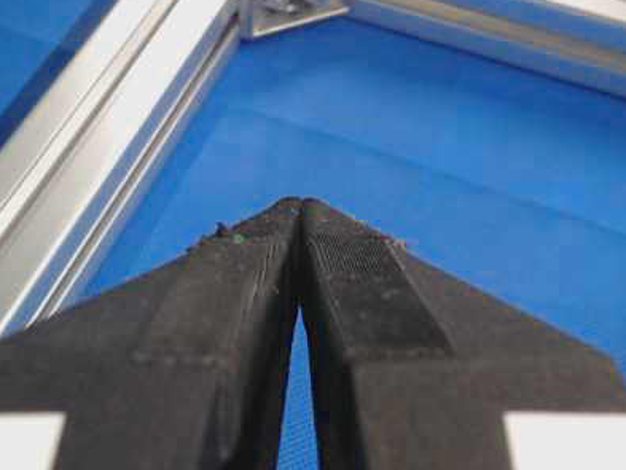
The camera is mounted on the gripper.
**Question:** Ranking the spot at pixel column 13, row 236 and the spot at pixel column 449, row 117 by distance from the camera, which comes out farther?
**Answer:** the spot at pixel column 449, row 117

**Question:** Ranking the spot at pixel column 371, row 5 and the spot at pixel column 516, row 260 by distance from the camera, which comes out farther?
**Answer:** the spot at pixel column 371, row 5

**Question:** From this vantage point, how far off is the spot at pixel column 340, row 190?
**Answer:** 29.5 centimeters

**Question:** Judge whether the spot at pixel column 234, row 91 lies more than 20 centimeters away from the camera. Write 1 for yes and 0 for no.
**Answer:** 1

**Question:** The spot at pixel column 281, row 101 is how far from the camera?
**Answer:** 31.6 centimeters

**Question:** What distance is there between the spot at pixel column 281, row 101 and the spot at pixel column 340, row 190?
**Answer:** 4.0 centimeters

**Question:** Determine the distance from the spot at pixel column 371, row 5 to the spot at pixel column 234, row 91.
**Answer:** 5.7 centimeters

